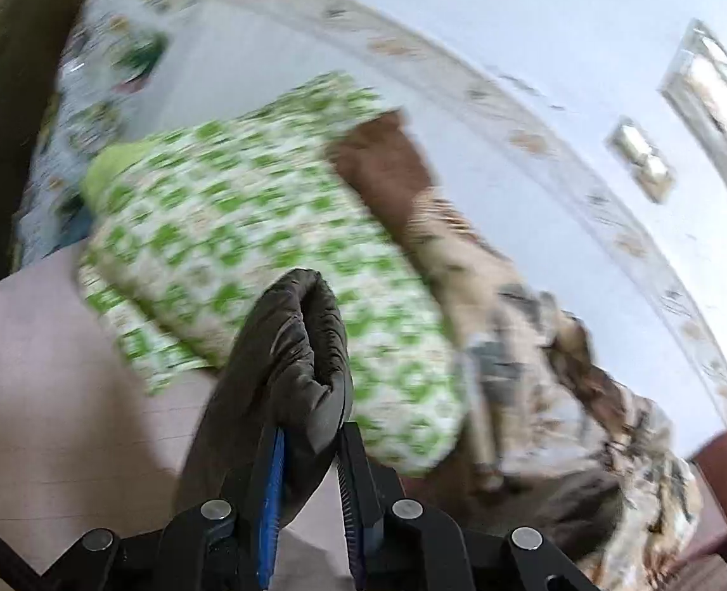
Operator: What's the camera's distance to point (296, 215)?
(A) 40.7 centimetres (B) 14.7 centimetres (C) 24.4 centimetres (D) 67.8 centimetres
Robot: (A) 40.7 centimetres
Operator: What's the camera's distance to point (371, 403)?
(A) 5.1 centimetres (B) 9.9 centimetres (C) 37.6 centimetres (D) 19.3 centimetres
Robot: (C) 37.6 centimetres
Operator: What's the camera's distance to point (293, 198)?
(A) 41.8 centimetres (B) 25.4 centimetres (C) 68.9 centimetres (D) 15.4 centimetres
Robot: (A) 41.8 centimetres
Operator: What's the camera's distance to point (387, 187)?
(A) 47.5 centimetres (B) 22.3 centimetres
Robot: (A) 47.5 centimetres
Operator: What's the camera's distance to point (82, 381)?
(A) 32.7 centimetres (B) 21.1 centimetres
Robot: (A) 32.7 centimetres
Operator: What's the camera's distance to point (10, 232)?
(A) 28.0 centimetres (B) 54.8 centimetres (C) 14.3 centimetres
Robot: (B) 54.8 centimetres
